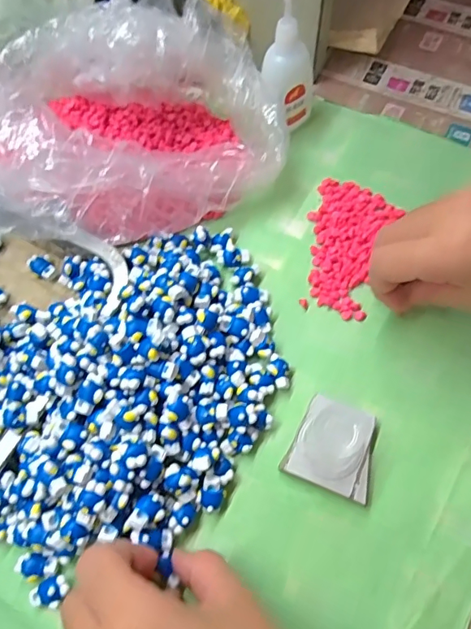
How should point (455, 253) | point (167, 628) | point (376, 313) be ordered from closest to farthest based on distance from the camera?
point (167, 628) → point (455, 253) → point (376, 313)

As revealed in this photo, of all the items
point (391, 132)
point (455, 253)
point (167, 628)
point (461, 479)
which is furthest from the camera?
point (391, 132)

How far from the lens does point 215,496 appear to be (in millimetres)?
256

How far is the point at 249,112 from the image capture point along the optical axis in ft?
1.141

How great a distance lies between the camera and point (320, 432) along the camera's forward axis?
269mm

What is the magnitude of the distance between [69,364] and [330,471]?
0.158 metres

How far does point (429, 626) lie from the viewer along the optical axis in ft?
0.759

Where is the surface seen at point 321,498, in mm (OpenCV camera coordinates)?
(49, 106, 262)

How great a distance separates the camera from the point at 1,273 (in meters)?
0.339

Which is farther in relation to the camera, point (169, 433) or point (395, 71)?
point (395, 71)

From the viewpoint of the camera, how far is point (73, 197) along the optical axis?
29.9 centimetres

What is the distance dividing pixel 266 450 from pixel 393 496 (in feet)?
0.249

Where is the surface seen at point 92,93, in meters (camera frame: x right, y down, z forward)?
(-0.109, -0.167, 0.364)

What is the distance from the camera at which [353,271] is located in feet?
1.059

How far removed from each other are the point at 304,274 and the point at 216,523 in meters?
0.173

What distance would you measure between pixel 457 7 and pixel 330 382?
1.219ft

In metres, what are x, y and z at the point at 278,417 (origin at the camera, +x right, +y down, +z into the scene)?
(0.027, 0.064, 0.286)

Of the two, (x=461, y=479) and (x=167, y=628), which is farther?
(x=461, y=479)

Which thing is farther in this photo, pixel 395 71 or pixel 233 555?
pixel 395 71

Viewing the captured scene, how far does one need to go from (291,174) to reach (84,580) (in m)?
0.303

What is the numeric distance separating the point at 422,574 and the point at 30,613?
21.3 cm

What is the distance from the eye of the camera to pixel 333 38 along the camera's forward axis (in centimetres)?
40.0

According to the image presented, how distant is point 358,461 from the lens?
0.263 meters
